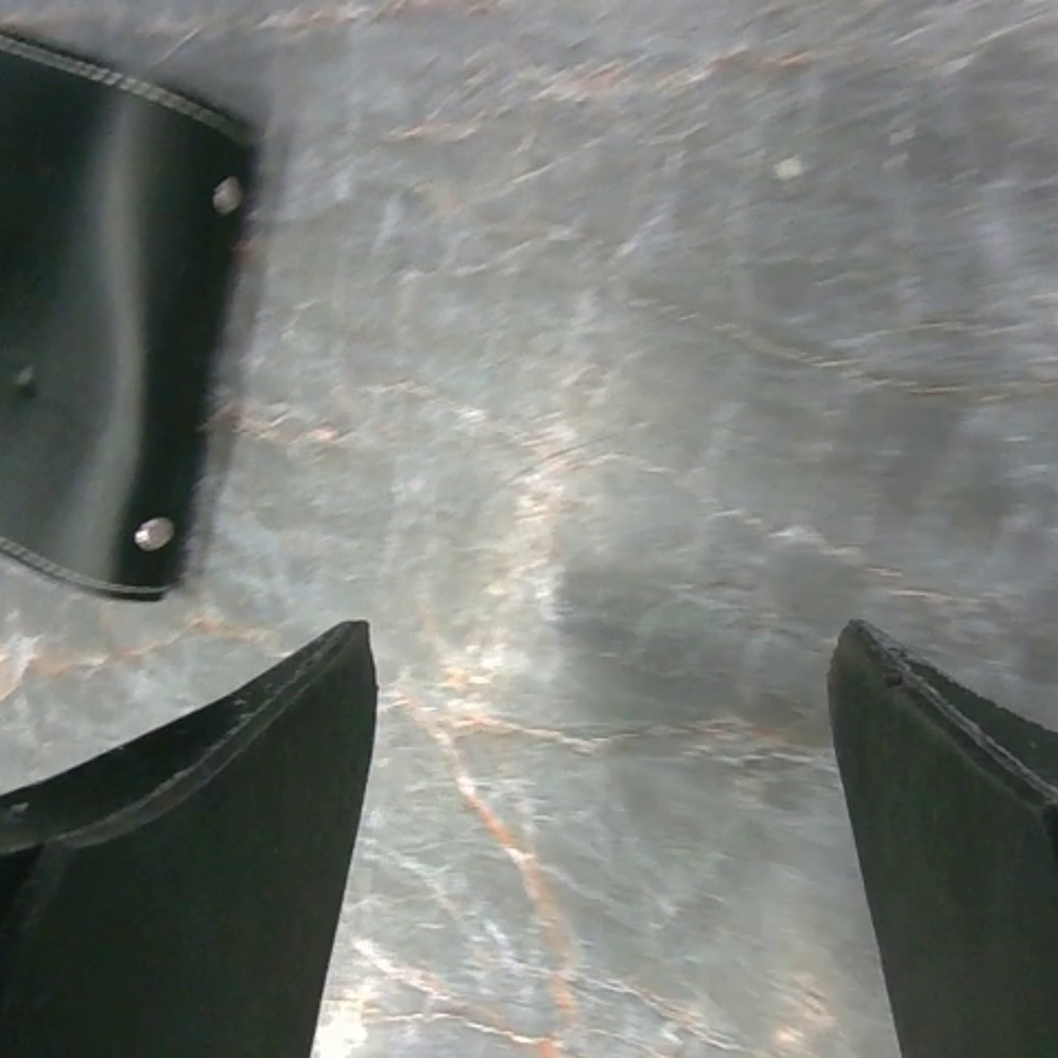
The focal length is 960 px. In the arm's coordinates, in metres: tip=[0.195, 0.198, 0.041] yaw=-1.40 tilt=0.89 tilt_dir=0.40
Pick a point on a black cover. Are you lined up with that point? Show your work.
Black cover: at (23, 413)
Where the gripper would land, going straight down: (657, 613)
Gap right in the picture ≈ -0.132 m
Gap up in the picture ≈ 0.041 m
Picture right, in the arm's axes = (cos(yaw), sin(yaw)) = (cos(-1.40), sin(-1.40)) = (0.170, -0.985)
Picture up, in the arm's axes = (-sin(yaw), cos(yaw)) = (0.985, 0.170)
Move = gap right × picture right + gap up × picture up = -0.132 × (0.170, -0.985) + 0.041 × (0.985, 0.170) = (0.018, 0.137) m
New position = tip + move = (0.195, 0.198) + (0.018, 0.137) = (0.213, 0.335) m
Distance to move = √(0.018² + 0.137²) = 0.138 m
Lined up (within 0.02 m)? 0.138 ≥ 0.02, so no
